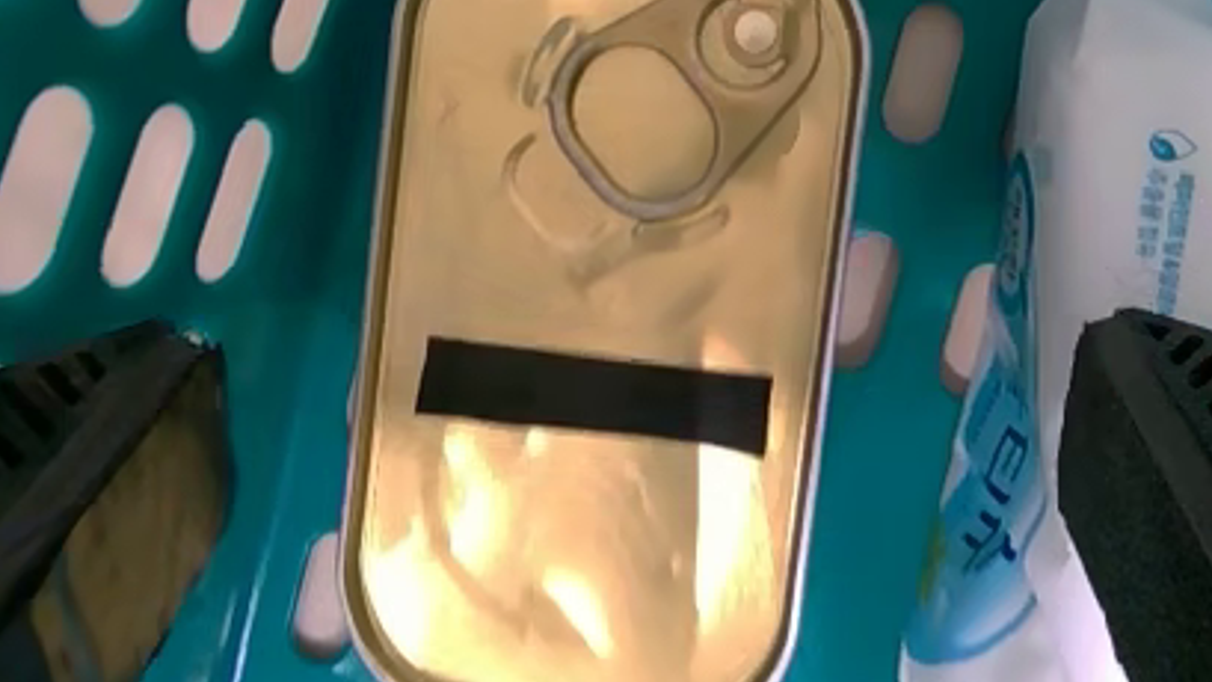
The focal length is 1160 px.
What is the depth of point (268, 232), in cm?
16.8
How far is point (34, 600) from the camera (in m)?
0.079
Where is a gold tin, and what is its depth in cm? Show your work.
Position in the image: (594, 579)
Opposite edges: (368, 293), (827, 346)
Size in pixels = √((827 − 368)² + (346 − 293)²) = 462 px
True size ≈ 5.6 cm
Depth = focal length × true size / size in pixels = 1160 × 5.6 / 462 = 14.1 cm
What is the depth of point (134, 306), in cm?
14.6
